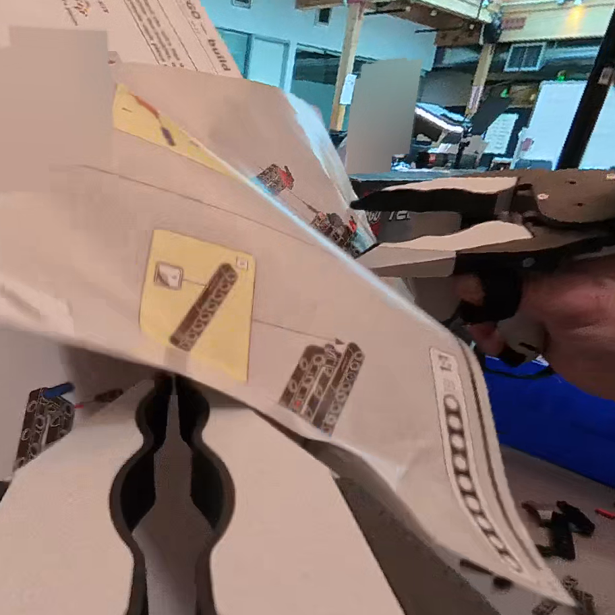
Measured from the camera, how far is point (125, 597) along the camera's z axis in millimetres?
63

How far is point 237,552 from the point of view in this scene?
75 millimetres

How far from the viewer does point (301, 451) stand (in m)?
0.101

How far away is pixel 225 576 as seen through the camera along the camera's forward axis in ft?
0.228

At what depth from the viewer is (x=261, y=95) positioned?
0.402m

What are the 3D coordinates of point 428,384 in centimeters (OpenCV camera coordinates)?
(3.0, 2.2, 15.8)

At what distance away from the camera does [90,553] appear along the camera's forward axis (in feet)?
0.226

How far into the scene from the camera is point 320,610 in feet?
0.221

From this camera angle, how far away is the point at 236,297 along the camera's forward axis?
0.129 metres

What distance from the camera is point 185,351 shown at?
0.374 feet
